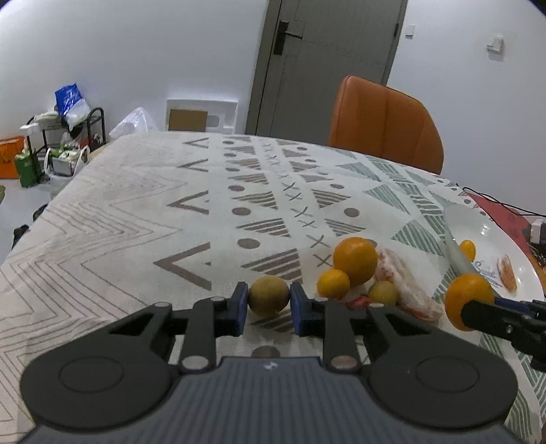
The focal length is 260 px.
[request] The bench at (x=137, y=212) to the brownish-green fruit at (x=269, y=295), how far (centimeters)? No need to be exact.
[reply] ~16 centimeters.
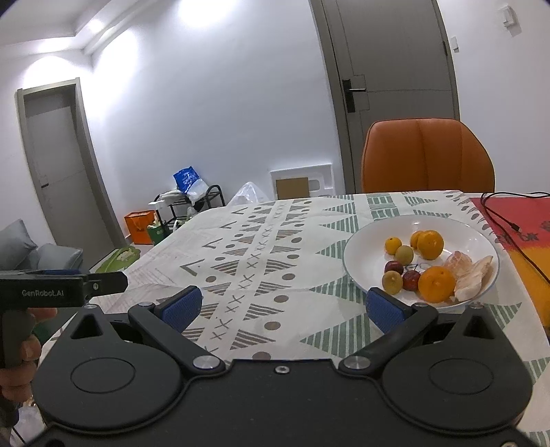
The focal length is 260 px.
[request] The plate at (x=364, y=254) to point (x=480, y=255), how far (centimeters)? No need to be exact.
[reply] ~16 centimeters.
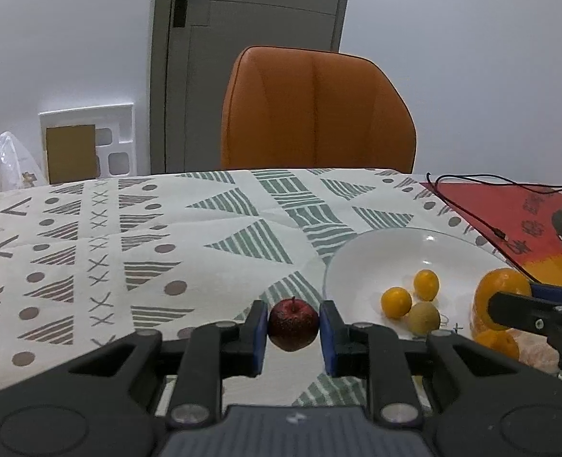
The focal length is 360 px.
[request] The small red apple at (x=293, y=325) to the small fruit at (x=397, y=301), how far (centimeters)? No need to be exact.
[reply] ~16 centimeters.
